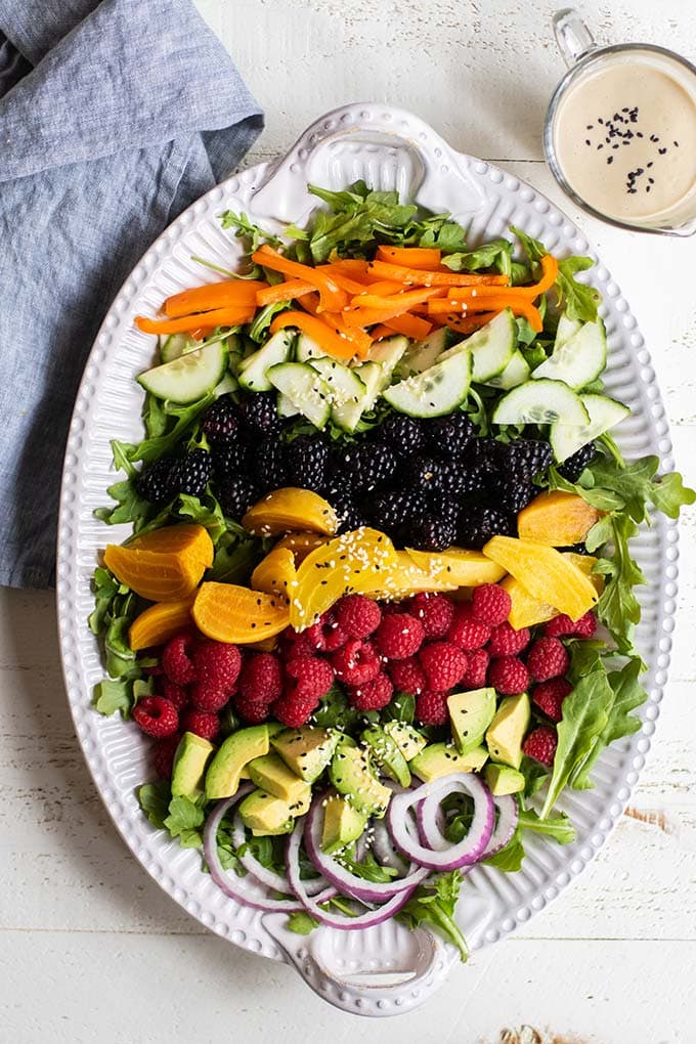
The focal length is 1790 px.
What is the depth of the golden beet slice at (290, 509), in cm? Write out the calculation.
Edge pixels: (243, 518), (338, 523)
Actual span ≈ 4.4 cm
Span in pixels = √((338 - 243)² + (523 - 518)²) = 95 px
Depth = focal length · actual span / span in pixels = 1790 · 4.4 / 95 = 82.9 cm
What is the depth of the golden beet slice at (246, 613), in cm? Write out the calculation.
Edge pixels: (192, 605), (287, 626)
Actual span ≈ 4.5 cm
Span in pixels = √((287 - 192)² + (626 - 605)²) = 97 px
Depth = focal length · actual span / span in pixels = 1790 · 4.5 / 97 = 83.0 cm
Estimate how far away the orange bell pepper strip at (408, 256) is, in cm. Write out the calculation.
Edge pixels: (375, 256), (440, 260)
Actual span ≈ 3.0 cm
Span in pixels = √((440 - 375)² + (260 - 256)²) = 65 px
Depth = focal length · actual span / span in pixels = 1790 · 3.0 / 65 = 82.6 cm
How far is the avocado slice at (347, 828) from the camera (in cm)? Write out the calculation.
Edge pixels: (333, 795), (333, 854)
Actual span ≈ 2.7 cm
Span in pixels = 854 - 795 = 59 px
Depth = focal length · actual span / span in pixels = 1790 · 2.7 / 59 = 81.9 cm
